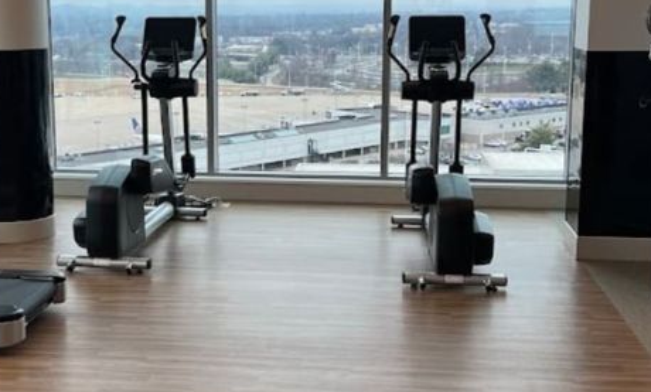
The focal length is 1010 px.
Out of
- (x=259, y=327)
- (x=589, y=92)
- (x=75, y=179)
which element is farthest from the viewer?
(x=75, y=179)

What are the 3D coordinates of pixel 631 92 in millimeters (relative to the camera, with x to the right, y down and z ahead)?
(1769, -599, 6012)

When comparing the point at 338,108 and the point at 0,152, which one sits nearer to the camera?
the point at 0,152

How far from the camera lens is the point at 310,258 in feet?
19.7

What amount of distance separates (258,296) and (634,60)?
2610 mm

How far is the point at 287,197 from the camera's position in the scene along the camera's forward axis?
25.4 ft

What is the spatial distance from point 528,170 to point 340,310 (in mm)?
3199

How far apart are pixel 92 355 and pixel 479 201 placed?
3.96m

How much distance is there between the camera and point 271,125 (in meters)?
7.90

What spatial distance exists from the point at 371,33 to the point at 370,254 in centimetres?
219

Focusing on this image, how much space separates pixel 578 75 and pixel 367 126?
6.32 ft

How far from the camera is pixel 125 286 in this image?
535 centimetres

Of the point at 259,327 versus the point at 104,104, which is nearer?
the point at 259,327

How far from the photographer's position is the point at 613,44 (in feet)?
19.6

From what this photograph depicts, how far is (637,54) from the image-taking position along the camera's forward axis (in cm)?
598

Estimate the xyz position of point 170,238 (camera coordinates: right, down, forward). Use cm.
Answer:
(-99, 27, 644)

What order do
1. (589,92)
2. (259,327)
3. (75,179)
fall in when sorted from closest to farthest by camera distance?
(259,327)
(589,92)
(75,179)

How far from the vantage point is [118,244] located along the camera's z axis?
5.65 metres

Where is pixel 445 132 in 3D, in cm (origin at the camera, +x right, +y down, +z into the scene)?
(91, -48, 779)

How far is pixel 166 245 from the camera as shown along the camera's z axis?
6255 mm

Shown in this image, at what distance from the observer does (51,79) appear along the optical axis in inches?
309

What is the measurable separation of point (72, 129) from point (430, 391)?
4821 mm

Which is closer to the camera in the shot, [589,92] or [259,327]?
[259,327]
